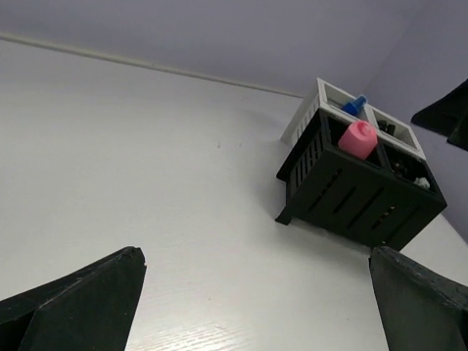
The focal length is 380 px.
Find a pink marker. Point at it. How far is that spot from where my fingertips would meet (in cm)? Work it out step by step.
Where the fingertips would meet: pixel (255, 254), depth ≈ 14.9 cm
Pink marker: pixel (358, 140), depth ≈ 46.6 cm
Forward = object depth - fingertip depth = 46.6 - 14.9 = 31.7 cm
Right of the fingertips ≈ 11.3 cm
Down from the fingertips ≈ -10.3 cm
Total distance = √(forward² + right² + down²) = √(31.7² + 11.3² + (-10.3)²) = 35.2 cm
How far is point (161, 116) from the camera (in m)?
0.57
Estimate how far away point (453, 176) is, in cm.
82.7
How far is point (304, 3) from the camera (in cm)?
73.0
